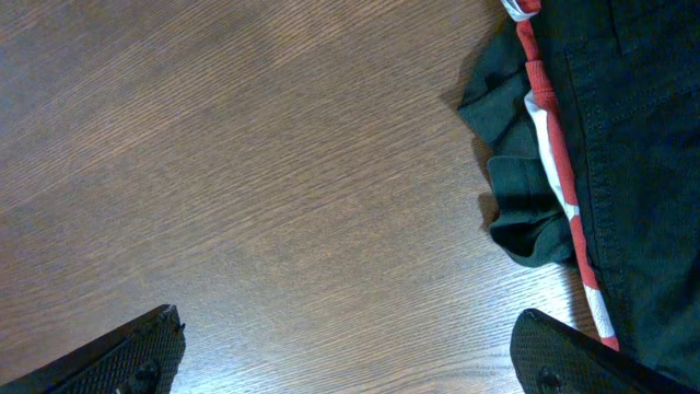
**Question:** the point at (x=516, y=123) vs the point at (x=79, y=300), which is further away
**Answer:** The point at (x=79, y=300).

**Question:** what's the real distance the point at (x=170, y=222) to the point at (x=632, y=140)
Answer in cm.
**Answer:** 32.0 cm.

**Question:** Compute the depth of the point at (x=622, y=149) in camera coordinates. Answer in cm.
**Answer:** 20.1 cm.

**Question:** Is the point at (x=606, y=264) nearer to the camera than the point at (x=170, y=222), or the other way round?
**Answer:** The point at (x=606, y=264).

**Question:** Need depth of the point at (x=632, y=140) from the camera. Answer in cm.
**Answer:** 20.0 cm.

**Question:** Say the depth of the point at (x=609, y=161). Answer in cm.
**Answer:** 20.4 cm.

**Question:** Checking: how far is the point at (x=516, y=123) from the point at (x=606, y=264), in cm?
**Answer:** 10.3 cm.

